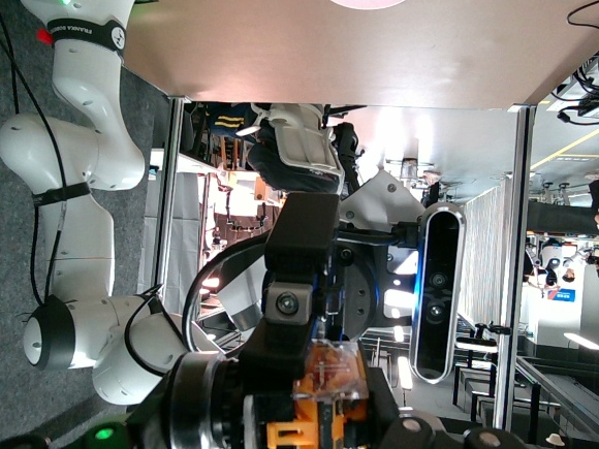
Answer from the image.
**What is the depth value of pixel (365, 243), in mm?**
roughly 233 millimetres

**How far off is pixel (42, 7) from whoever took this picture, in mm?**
roughly 693 millimetres

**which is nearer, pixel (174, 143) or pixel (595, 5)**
pixel (595, 5)

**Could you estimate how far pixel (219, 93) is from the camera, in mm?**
roughly 1317 millimetres

